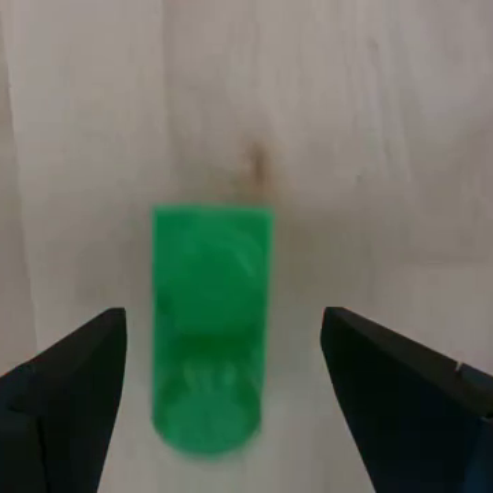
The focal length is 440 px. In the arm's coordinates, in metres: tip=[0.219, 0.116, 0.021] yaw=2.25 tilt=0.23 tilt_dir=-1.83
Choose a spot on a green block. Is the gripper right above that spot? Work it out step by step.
Green block: pixel (211, 326)
Spot straight below the gripper: (224, 323)
Error right in the image ≈ -0.002 m
Error up in the image ≈ 0.002 m
Image right, in the arm's axes = (cos(yaw), sin(yaw)) = (cos(2.25), sin(2.25)) = (-0.628, 0.778)
Image up, in the arm's axes = (-sin(yaw), cos(yaw)) = (-0.778, -0.628)
Move = error right × image right + error up × image up = -0.002 × (-0.628, 0.778) + 0.002 × (-0.778, -0.628) = (0.000, -0.003) m
Target = tip + move = (0.219, 0.116) + (0.000, -0.003) = (0.219, 0.113) m
Distance to move = √(0.000² + (-0.003)²) = 0.003 m
Lined up (within 0.02 m)? 0.003 < 0.02, so yes
